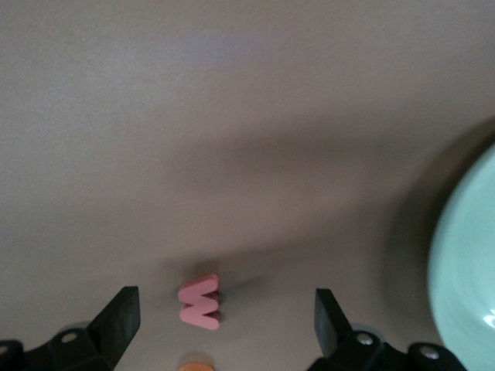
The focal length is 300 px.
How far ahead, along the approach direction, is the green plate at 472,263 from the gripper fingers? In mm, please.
21 mm

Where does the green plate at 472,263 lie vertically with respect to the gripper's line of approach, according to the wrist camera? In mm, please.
up by 10 mm

